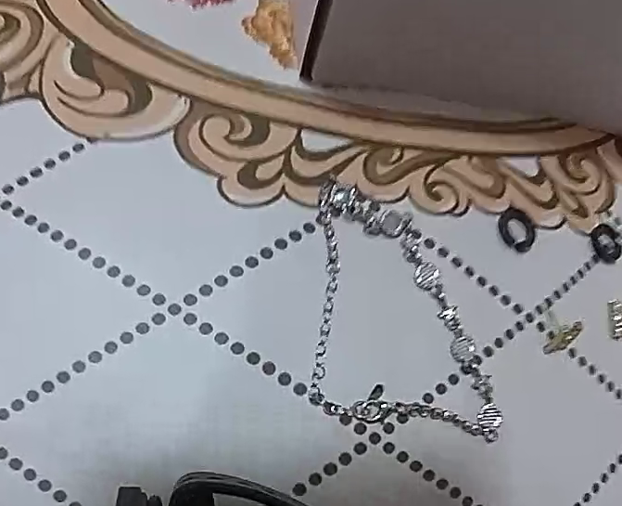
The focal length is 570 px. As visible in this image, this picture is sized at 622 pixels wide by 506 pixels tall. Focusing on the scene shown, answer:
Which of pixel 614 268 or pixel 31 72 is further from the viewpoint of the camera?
pixel 614 268

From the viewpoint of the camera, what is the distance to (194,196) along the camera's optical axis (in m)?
0.157

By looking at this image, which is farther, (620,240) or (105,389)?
(620,240)

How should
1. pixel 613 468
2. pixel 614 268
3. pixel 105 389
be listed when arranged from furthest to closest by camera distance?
pixel 614 268 → pixel 613 468 → pixel 105 389

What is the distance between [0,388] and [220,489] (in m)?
0.063

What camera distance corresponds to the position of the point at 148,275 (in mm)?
147

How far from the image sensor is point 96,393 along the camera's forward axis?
0.133 meters

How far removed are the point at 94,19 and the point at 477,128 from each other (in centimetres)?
13.3

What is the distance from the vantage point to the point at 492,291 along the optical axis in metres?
0.167

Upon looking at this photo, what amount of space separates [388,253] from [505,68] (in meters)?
0.077

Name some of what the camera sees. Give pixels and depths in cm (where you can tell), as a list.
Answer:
- open white cardboard box [508,20]: 15.4 cm
- thin silver chain [395,317]

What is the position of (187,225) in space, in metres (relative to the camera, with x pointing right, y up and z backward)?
(-0.033, 0.008, -0.154)

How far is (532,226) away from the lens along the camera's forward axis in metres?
0.178

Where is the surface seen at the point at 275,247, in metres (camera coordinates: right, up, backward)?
(-0.010, 0.001, -0.156)

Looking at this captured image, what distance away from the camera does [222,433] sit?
13.7 cm

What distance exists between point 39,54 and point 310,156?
0.307ft

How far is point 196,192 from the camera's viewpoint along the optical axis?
0.158m

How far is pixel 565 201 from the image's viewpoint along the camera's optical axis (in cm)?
18.6
